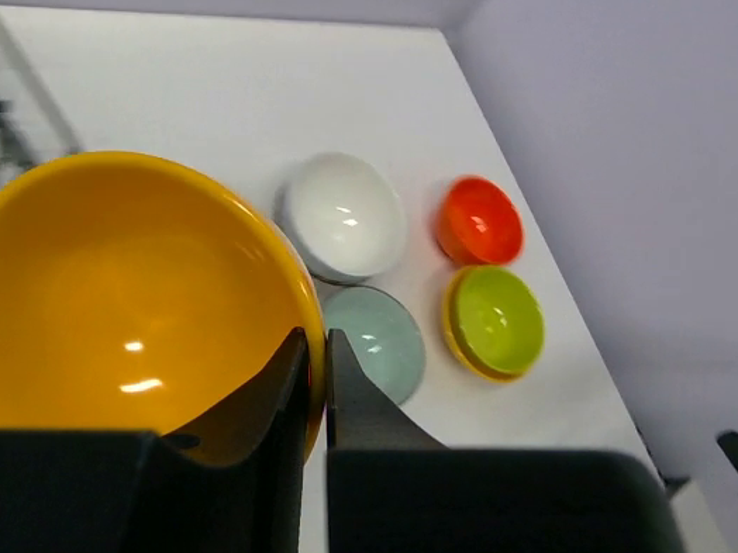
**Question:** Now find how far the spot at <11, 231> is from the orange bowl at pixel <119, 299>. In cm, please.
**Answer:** 3.7 centimetres.

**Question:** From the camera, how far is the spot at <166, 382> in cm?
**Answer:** 17.4 centimetres.

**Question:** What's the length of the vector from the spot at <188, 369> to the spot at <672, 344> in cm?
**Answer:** 69.0 centimetres.

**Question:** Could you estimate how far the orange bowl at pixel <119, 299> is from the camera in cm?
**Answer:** 16.8 centimetres.

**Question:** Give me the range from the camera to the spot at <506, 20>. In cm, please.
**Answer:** 77.9 centimetres.

